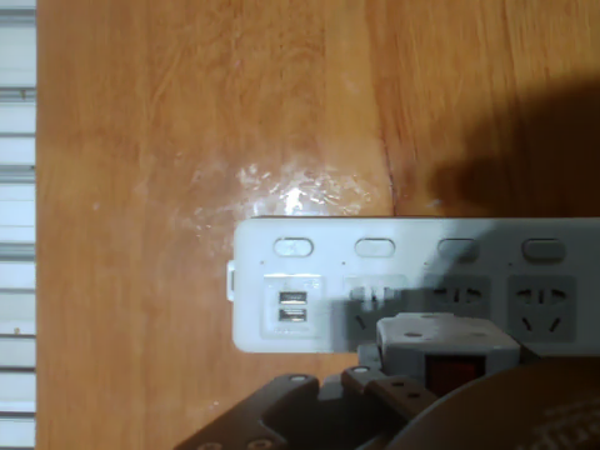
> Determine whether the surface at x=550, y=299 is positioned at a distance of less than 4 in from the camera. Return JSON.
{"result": false}
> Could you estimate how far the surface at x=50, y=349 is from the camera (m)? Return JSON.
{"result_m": 0.337}
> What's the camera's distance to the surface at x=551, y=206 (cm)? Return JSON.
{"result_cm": 30.7}
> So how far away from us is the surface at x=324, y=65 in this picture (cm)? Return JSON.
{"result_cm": 32.0}
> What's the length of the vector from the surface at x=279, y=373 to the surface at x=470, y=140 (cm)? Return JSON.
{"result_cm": 17.0}
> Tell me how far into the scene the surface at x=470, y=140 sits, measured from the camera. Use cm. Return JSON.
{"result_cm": 31.1}
